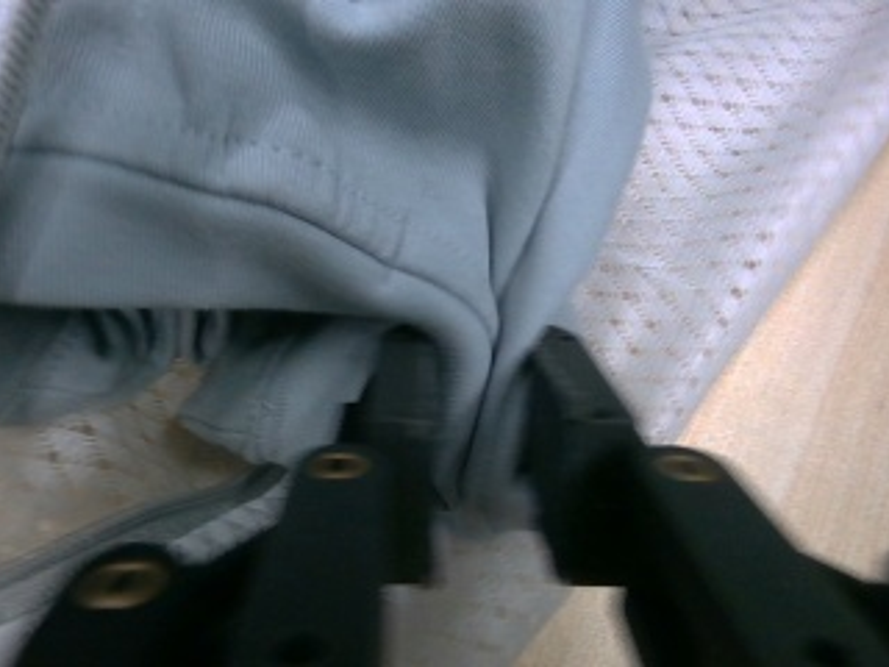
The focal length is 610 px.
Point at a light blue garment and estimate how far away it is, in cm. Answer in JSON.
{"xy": [337, 159], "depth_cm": 8.7}
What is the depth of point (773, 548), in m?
0.056
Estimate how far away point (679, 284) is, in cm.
13.1
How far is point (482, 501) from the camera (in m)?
0.096
